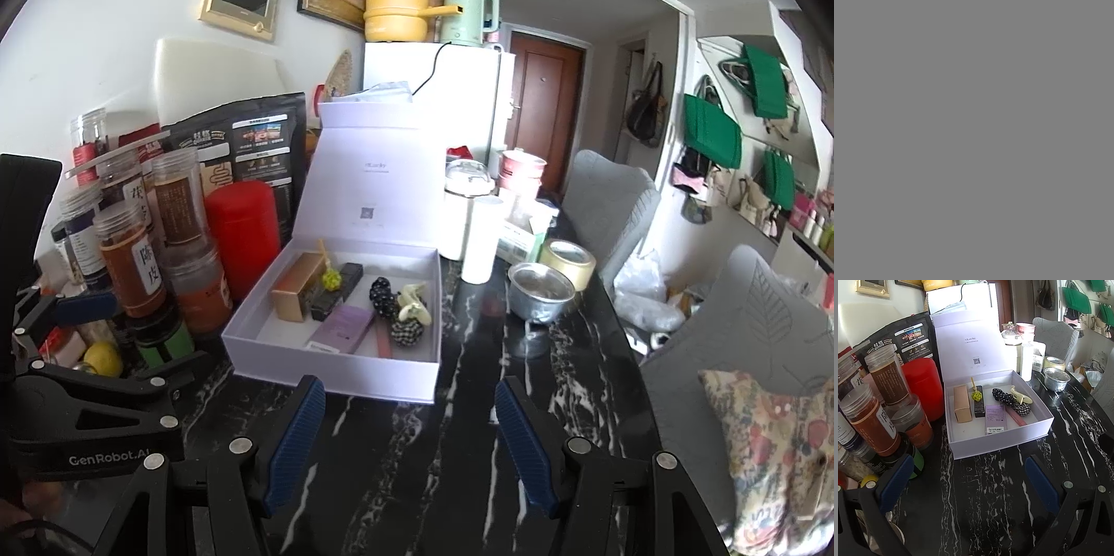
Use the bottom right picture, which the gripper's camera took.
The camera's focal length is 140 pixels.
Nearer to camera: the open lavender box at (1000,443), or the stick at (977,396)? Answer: open lavender box
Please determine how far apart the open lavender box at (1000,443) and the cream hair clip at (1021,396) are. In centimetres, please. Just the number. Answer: 13.3
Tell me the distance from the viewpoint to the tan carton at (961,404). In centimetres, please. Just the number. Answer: 32.7
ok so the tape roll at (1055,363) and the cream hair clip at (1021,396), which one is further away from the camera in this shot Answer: tape roll
